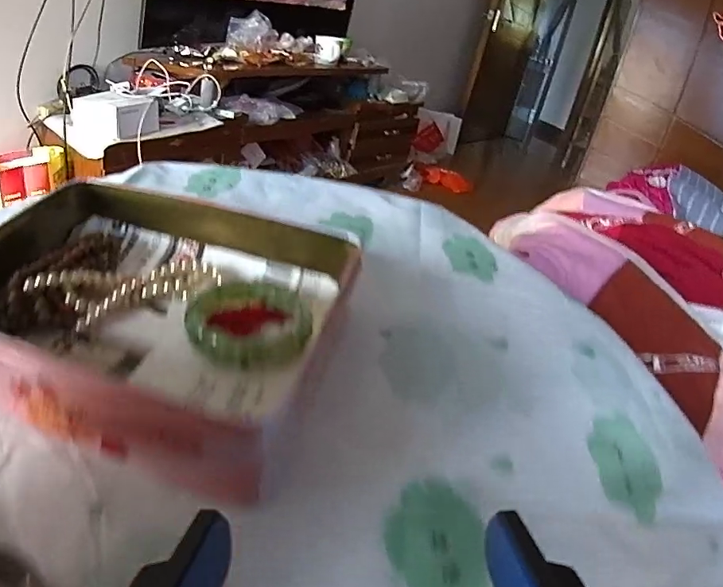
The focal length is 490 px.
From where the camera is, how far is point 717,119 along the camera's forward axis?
211.4 centimetres

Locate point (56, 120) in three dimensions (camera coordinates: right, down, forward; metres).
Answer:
(-0.850, -0.544, 1.143)

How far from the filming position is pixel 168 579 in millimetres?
70

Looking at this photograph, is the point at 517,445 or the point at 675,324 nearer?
the point at 517,445

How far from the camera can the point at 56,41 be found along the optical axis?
1091 mm

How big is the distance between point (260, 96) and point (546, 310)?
4.657 ft

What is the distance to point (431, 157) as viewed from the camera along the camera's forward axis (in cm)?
264.0

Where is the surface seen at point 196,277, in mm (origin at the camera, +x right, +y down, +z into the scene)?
(-95, -12, 273)

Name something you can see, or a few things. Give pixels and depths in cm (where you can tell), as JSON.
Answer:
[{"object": "pearl string", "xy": [130, 285]}, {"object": "pink tin box", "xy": [146, 425], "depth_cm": 15.2}, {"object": "green bangle", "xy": [254, 325]}, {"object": "cluttered wooden TV cabinet", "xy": [250, 114], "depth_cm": 134.9}]

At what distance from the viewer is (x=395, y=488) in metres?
0.19

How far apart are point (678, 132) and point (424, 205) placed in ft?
9.07

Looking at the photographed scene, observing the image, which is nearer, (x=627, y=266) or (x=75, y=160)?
(x=627, y=266)

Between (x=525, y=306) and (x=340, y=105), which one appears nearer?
(x=525, y=306)

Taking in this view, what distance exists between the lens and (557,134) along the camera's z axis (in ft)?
14.25

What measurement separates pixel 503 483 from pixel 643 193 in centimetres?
117.6

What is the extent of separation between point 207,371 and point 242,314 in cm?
4.0

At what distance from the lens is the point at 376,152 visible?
1.96 meters

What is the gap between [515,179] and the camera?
9.648 feet
